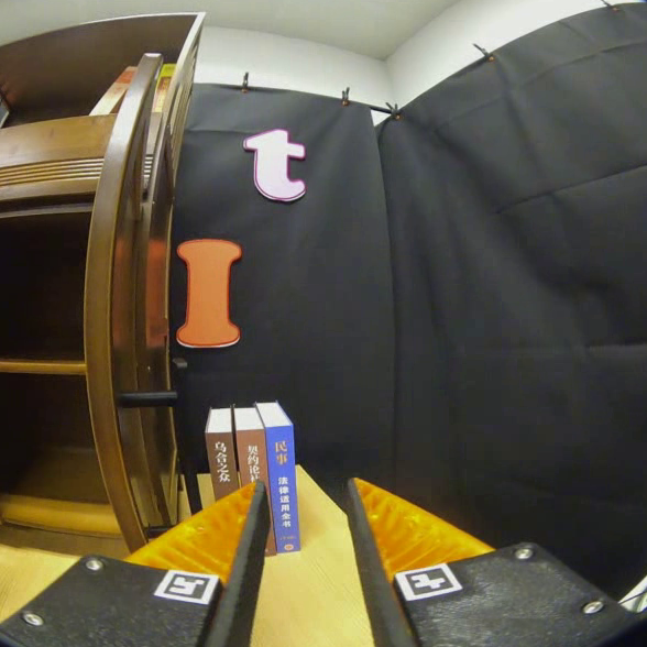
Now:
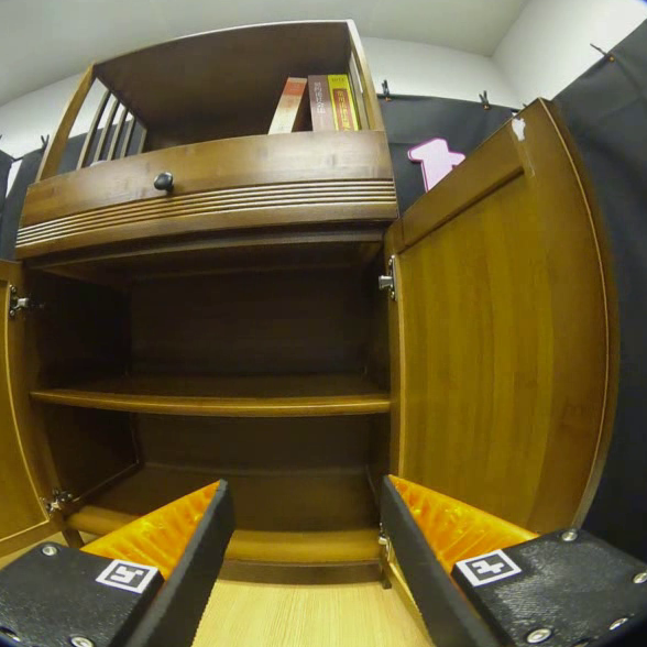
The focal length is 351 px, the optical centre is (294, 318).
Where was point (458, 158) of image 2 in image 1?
[296, 150]
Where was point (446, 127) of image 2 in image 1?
[292, 119]
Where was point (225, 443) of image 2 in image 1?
[41, 420]
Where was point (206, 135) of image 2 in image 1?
[54, 119]
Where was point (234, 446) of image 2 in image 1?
[49, 422]
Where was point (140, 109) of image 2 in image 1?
[7, 93]
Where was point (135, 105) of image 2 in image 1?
[4, 89]
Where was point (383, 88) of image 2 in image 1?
[243, 80]
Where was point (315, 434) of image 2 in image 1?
hidden
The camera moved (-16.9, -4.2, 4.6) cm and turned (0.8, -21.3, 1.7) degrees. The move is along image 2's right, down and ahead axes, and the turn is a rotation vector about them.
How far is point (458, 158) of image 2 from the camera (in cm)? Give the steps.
Same point in image 1: (296, 150)
Lens distortion: too large to triangulate
Depth ≈ 97.1 cm
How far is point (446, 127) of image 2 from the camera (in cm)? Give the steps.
Same point in image 1: (292, 119)
Lens distortion: too large to triangulate
Depth ≈ 99.6 cm
